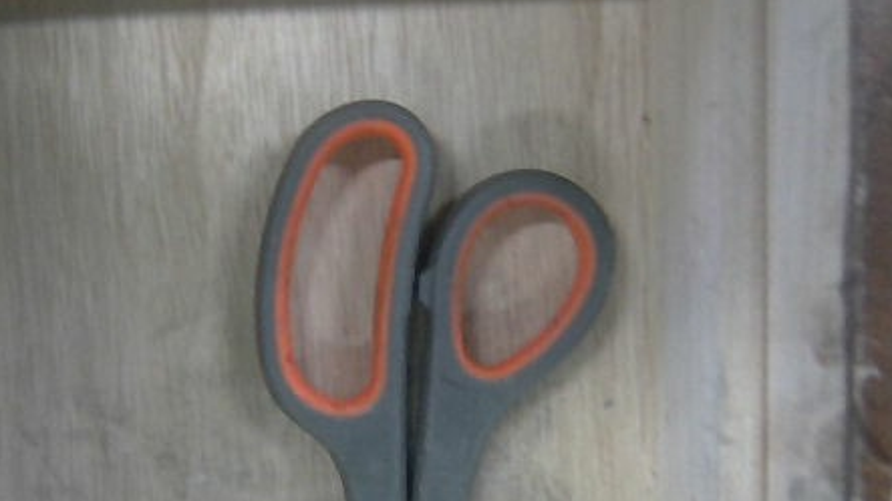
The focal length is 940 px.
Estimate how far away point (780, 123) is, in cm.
17.3
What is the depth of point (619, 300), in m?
0.218
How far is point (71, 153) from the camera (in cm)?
20.4
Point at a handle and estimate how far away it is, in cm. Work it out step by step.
Position in the image: (355, 188)
Opposite edges: (257, 326), (406, 338)
Apparent size = √((406 − 257)² + (338 − 326)²) = 149 px
Physical size ≈ 3.3 cm
Depth = focal length × physical size ÷ apparent size = 940 × 3.3 ÷ 149 = 20.8 cm
